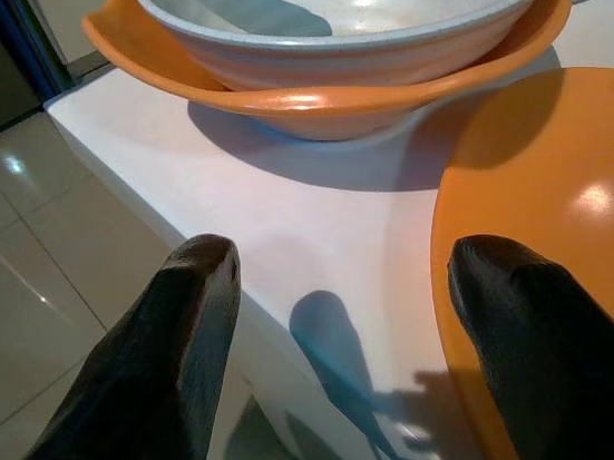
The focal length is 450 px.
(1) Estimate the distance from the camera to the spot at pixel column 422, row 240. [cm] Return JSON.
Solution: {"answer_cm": 16.4}
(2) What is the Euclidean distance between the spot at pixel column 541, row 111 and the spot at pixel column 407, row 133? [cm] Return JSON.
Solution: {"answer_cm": 5.4}
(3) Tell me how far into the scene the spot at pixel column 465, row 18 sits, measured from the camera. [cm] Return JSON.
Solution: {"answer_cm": 11.9}
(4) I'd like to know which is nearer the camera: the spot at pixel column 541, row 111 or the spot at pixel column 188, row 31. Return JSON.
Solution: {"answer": "spot at pixel column 188, row 31"}
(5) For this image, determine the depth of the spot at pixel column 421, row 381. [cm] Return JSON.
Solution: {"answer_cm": 13.3}
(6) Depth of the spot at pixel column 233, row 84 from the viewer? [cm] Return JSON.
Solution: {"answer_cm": 15.4}
